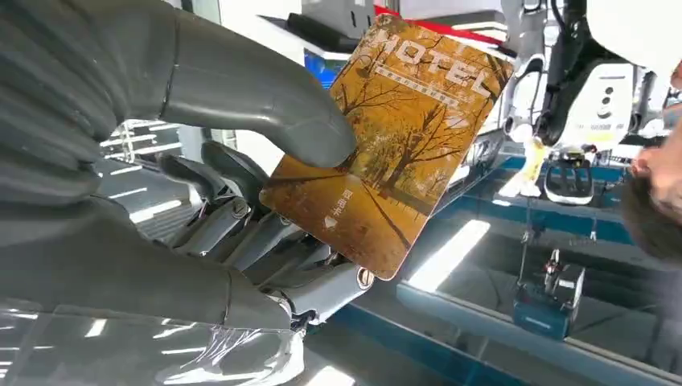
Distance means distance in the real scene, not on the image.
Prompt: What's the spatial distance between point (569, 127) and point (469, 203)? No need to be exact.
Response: About 9 ft

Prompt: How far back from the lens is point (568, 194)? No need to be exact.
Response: About 6 ft

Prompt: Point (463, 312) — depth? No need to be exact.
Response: About 7 ft

